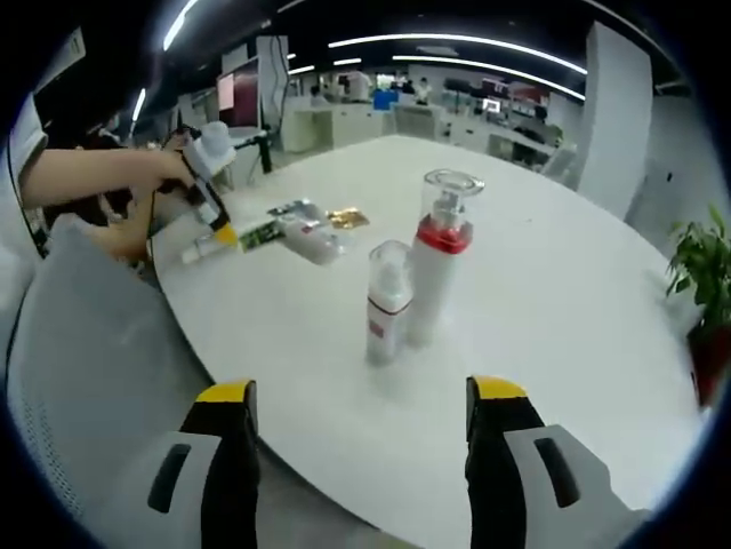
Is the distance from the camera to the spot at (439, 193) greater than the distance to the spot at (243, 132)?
Nope.

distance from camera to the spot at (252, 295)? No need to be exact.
About 30 cm from the camera.

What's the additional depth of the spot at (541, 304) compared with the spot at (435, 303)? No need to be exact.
The spot at (541, 304) is 8 cm farther back.

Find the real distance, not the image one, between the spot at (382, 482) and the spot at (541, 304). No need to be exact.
About 30 cm.

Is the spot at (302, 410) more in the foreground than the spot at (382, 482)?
Nope.

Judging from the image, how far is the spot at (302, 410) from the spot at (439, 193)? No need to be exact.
Around 21 cm, point to point.

